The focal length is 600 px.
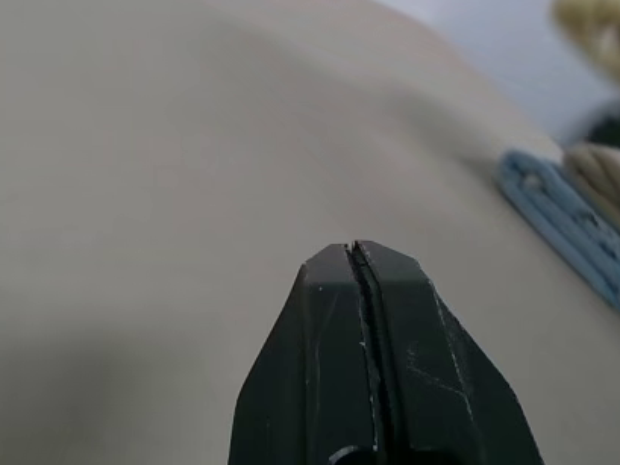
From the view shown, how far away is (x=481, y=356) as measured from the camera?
0.070m

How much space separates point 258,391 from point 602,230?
425 mm

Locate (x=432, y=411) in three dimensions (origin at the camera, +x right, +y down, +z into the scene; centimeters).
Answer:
(1.2, 1.8, 6.1)

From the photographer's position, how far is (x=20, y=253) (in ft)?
0.568

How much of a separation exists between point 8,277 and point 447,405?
0.141 meters

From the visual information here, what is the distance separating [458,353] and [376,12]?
2.520 feet

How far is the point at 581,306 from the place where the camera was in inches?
15.10

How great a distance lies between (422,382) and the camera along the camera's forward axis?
0.208ft

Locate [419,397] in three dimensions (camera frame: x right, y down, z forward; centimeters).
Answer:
(1.1, 1.7, 6.2)

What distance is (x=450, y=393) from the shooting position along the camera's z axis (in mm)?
63

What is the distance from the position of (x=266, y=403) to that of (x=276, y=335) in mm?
12

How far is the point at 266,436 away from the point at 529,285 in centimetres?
33.3

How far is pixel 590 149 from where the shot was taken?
0.477 m

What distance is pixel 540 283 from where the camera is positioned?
0.375 meters

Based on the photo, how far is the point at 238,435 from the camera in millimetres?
62

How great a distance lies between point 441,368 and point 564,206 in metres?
0.422

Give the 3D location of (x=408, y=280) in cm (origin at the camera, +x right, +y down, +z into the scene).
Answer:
(1.3, 0.6, 7.7)

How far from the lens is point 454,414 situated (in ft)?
0.200
